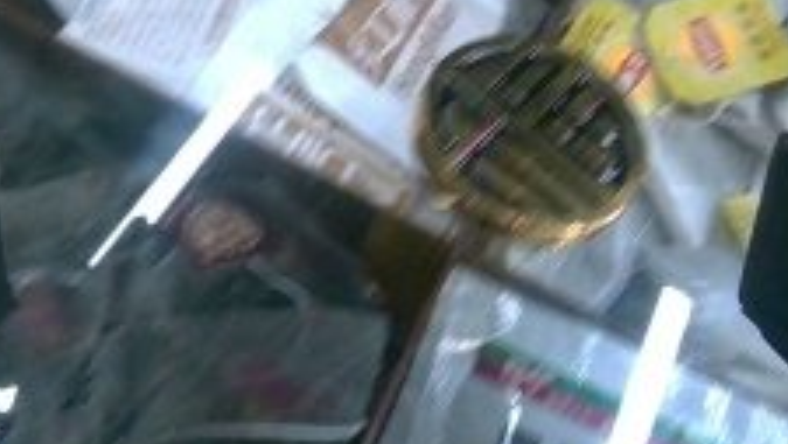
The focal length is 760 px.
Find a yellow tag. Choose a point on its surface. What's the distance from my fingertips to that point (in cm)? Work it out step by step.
Where the fingertips would meet: at (366, 180), depth: about 11.4 cm
Yellow tag: at (719, 50), depth: about 18.8 cm
Ahead = object depth - fingertip depth = 18.8 - 11.4 = 7.4 cm
Right of the fingertips: about 9.4 cm
Down from the fingertips: about -2.7 cm
Total distance = sqrt(ahead^2 + right^2 + down^2) = sqrt(7.4^2 + 9.4^2 + (-2.7)^2) = 12.3 cm
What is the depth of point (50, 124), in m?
0.156
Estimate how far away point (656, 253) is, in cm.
16.2
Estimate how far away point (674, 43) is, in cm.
19.0
